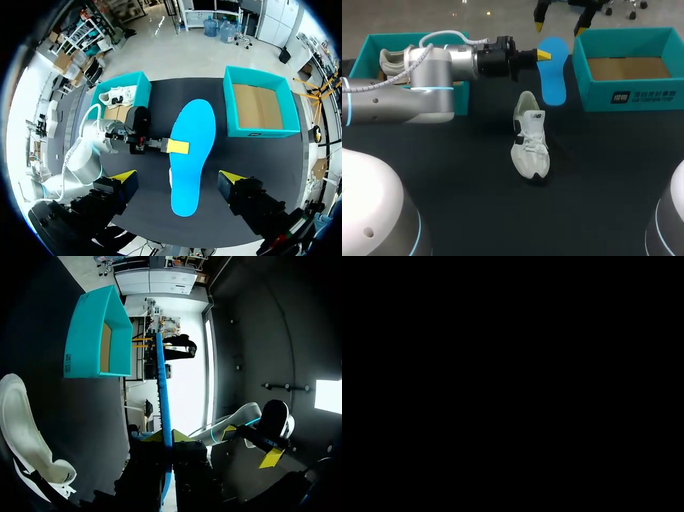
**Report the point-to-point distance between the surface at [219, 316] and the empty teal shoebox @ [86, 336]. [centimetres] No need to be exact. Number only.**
374

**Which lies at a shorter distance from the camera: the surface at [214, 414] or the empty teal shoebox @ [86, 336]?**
empty teal shoebox @ [86, 336]

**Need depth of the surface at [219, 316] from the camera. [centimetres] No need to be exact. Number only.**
279

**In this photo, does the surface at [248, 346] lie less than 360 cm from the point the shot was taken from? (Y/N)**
Y

